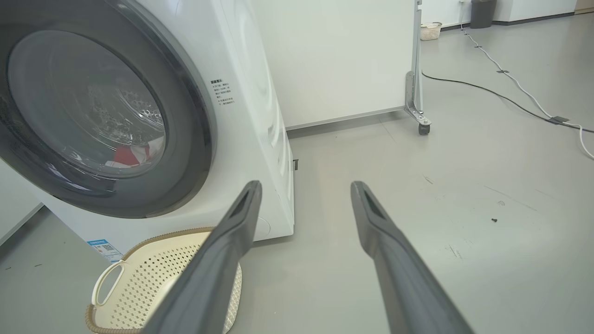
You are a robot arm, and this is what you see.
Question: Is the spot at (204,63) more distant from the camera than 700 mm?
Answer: nope

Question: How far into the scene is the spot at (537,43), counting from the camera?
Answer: The distance from the camera to the spot at (537,43) is 1703 mm.

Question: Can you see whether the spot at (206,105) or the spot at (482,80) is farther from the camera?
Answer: Between the spot at (482,80) and the spot at (206,105), the one that lies farther from the camera is the spot at (482,80).

